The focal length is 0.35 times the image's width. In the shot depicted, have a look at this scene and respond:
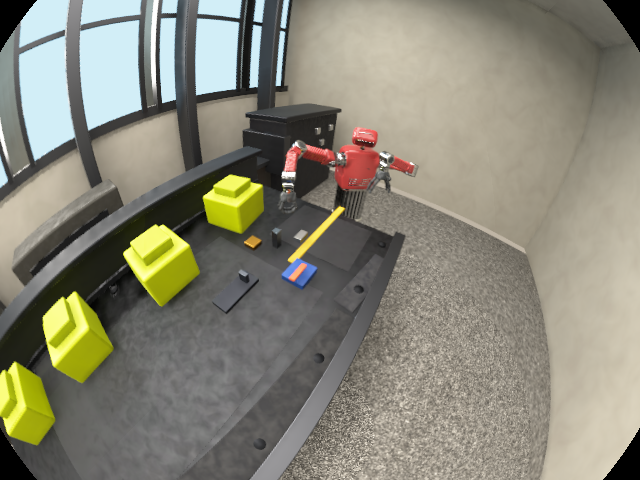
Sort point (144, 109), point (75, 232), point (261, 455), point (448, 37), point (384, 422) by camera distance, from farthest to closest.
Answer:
point (448, 37) → point (144, 109) → point (384, 422) → point (75, 232) → point (261, 455)

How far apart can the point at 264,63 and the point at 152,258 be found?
3386 millimetres

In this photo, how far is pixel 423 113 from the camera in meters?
3.05

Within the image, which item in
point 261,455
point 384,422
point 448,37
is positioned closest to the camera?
point 261,455

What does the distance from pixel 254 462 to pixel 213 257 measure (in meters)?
1.05

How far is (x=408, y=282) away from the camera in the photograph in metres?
2.33

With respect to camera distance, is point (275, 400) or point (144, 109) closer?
point (275, 400)

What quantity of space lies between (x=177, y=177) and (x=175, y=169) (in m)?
1.61

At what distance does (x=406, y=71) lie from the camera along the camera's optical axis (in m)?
2.75

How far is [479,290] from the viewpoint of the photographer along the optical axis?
2301mm

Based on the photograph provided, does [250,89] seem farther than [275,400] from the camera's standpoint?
Yes

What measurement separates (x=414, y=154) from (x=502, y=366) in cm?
350.0

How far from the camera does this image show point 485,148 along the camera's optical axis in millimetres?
2794

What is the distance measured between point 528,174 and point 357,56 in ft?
11.85

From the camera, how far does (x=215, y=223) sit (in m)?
1.39

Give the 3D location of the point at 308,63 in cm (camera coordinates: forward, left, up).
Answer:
(339.0, 22.3, 341.9)

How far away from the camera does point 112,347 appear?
25.36 inches

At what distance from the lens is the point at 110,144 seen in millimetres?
1483

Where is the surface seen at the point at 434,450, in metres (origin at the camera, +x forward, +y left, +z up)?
(1.005, -0.880, -1.618)

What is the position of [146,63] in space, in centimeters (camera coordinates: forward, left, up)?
(169.7, 237.6, 241.7)

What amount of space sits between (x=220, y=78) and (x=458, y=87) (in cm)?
358.9

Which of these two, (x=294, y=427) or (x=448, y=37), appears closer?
(x=294, y=427)

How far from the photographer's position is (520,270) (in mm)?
2664
